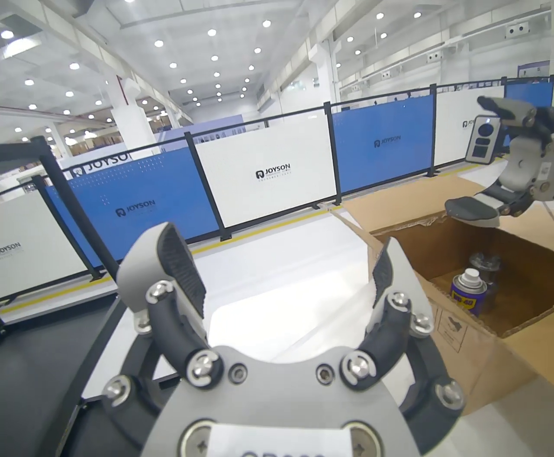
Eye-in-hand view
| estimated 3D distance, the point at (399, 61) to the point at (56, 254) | 26 ft |
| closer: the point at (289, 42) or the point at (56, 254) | The point at (56, 254) |
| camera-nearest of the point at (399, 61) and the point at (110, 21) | The point at (110, 21) |
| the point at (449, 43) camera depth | 15 ft |
